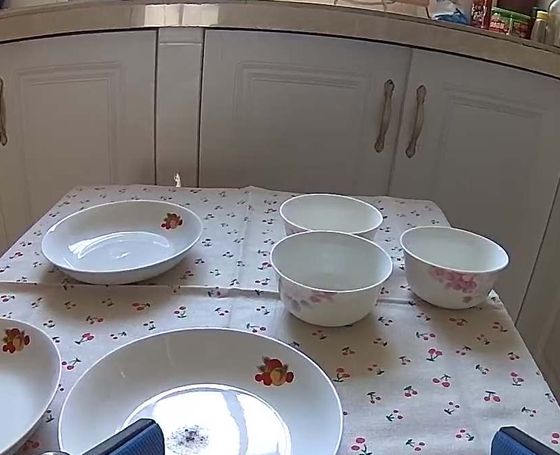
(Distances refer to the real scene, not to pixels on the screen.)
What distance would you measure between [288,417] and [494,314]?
0.252 metres

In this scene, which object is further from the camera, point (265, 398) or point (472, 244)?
point (472, 244)

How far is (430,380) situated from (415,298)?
12.5 centimetres

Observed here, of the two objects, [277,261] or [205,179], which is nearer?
[277,261]

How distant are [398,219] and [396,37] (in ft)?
1.175

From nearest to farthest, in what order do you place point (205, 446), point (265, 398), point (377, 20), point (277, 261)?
point (205, 446) < point (265, 398) < point (277, 261) < point (377, 20)

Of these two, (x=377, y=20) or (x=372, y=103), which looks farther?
(x=372, y=103)

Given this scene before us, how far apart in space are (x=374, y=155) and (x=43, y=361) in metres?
0.749

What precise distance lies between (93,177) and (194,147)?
21.7 cm

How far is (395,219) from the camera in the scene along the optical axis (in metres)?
0.669

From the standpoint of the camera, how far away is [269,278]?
0.510 metres

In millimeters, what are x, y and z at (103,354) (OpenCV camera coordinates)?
(-146, 98, 388)

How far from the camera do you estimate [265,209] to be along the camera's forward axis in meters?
0.676

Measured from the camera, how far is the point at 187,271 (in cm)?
51.8

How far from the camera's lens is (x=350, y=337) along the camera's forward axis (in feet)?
1.383

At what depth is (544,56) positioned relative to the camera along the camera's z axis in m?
0.815

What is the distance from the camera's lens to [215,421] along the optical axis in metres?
0.317

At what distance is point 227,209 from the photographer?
2.192 ft

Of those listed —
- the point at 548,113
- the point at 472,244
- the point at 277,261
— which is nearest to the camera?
the point at 277,261

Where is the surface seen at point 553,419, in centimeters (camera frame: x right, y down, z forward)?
(20.7, 14.1, 32.5)

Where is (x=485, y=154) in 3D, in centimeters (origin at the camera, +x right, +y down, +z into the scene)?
(40.1, -15.5, 94.7)

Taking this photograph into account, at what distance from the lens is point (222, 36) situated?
86.7cm

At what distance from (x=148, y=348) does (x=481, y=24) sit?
47.38 inches
